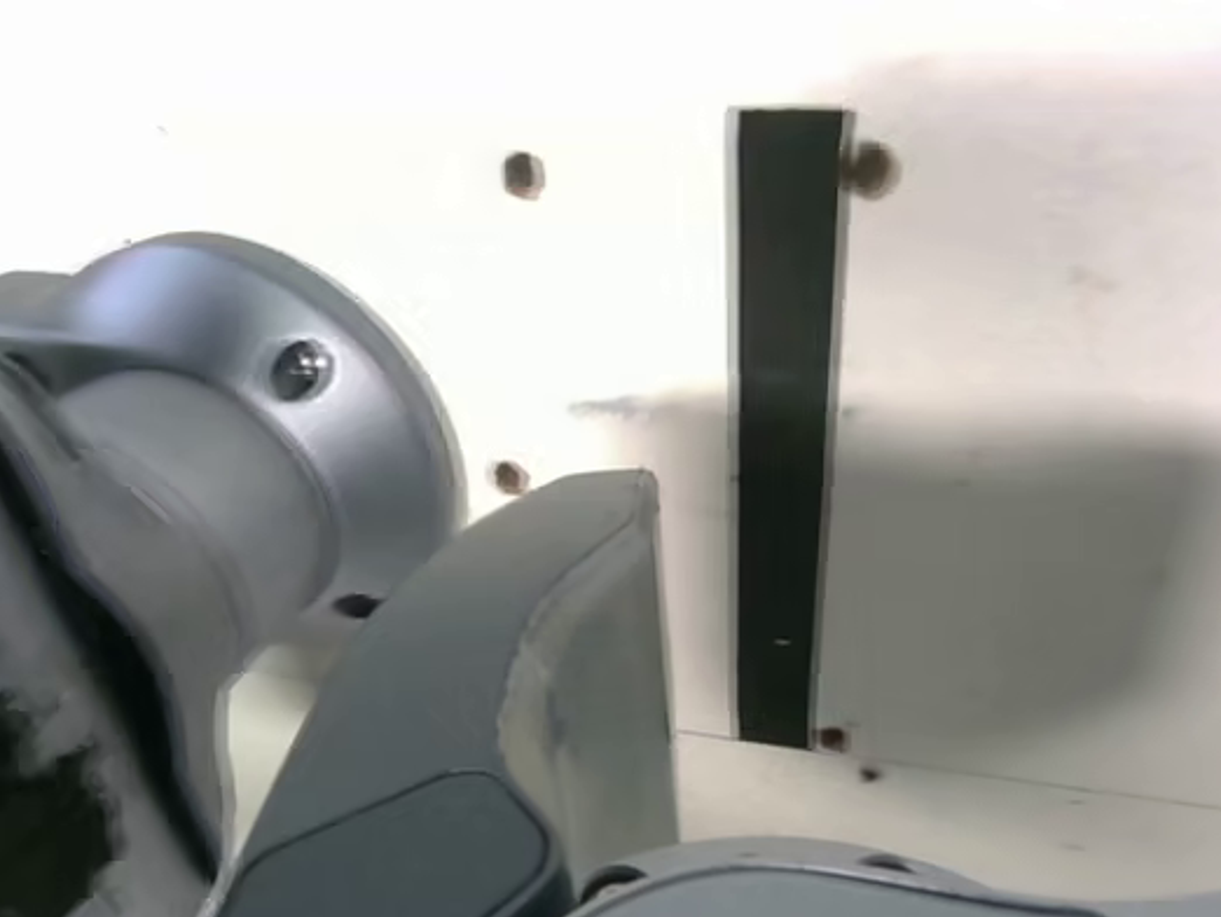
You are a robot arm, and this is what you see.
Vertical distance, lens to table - 17 cm
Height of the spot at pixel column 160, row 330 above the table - 2 cm
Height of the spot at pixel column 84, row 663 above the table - 9 cm
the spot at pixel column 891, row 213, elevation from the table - 0 cm
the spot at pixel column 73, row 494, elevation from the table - 7 cm
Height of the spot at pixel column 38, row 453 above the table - 8 cm
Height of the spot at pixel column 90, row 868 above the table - 10 cm
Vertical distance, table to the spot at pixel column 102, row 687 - 9 cm
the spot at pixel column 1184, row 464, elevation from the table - 0 cm
